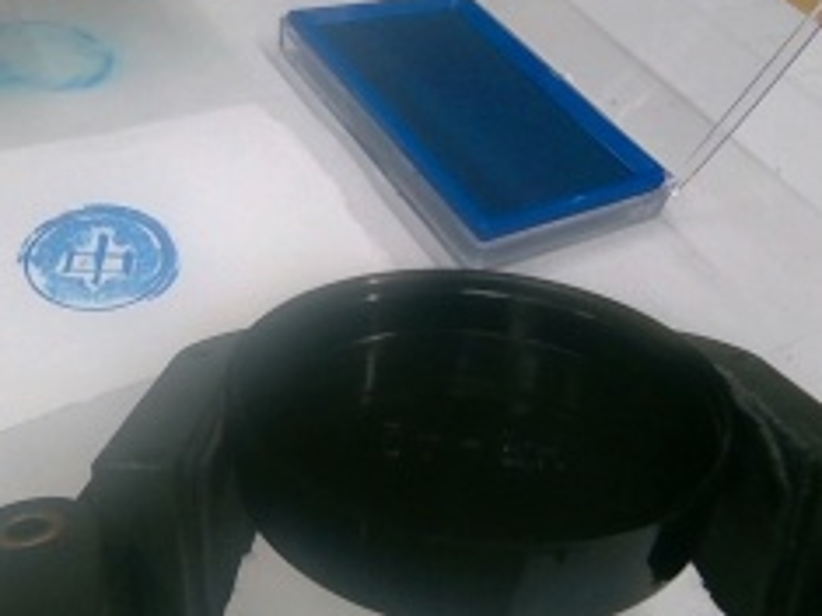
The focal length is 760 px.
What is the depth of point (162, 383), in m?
0.088
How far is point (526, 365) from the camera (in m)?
0.122
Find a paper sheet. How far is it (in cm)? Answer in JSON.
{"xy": [8, 278], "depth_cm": 20.7}
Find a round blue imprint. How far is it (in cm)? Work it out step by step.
Pixel: (96, 257)
Endpoints: (28, 282), (171, 234)
Size in pixels = √((171 − 28)² + (282 − 234)²) = 151 px
Physical size ≈ 4.2 cm
Depth = focal length × physical size ÷ size in pixels = 760 × 4.2 ÷ 151 = 21.1 cm
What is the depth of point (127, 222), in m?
0.228
